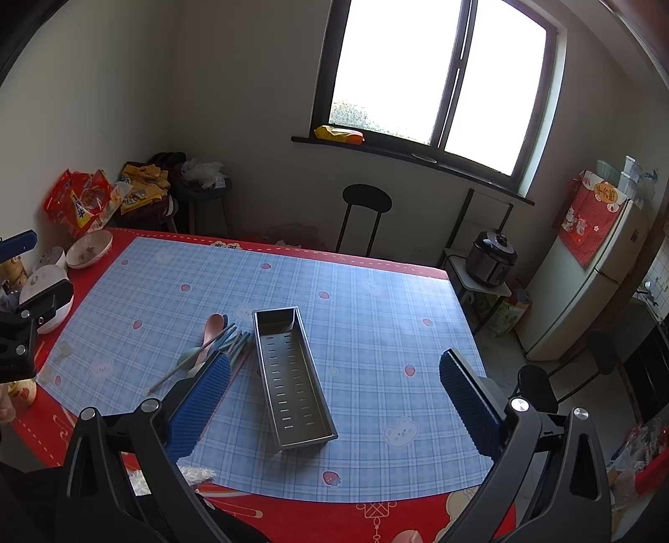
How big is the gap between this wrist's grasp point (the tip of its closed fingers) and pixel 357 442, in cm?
34.0

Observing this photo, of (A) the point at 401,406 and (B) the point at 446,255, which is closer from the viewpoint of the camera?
(A) the point at 401,406

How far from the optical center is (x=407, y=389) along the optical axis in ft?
1.500

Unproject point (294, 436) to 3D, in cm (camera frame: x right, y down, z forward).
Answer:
(-6.1, 25.9, 35.8)

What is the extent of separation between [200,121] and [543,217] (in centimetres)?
228.7

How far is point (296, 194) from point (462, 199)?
38.42 inches

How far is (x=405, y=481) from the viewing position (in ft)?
1.027

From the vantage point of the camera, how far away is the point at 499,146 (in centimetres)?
123.6

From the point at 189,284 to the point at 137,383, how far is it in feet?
0.939

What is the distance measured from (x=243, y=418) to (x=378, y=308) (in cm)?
39.7

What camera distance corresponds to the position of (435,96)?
3.544 feet

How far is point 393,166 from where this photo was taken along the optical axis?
124.4cm

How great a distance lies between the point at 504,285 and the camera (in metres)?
1.351

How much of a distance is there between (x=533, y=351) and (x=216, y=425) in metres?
2.039

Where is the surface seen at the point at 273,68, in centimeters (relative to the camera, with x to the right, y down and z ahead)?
(-28.7, -101.8, 91.4)

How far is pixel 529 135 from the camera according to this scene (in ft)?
3.686

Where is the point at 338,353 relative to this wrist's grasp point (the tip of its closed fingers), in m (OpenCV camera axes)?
(0.011, 0.117, 0.374)

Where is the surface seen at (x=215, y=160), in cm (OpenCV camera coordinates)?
(-63.6, -63.7, 118.5)

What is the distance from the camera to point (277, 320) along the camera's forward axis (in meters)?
0.529

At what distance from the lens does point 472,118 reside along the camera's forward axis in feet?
3.748

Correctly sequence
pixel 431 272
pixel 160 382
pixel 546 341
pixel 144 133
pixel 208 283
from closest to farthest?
pixel 160 382
pixel 208 283
pixel 431 272
pixel 144 133
pixel 546 341

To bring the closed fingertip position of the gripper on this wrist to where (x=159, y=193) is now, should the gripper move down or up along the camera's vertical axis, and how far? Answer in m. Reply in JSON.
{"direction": "up", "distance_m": 0.388}

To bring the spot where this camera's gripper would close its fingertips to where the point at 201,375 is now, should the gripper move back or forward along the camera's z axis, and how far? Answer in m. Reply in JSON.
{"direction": "back", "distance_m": 0.045}

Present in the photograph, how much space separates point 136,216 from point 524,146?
2.187 m

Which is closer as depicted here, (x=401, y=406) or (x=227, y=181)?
(x=401, y=406)

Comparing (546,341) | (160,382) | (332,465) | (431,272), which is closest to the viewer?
(332,465)

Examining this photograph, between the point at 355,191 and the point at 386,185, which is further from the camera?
the point at 386,185
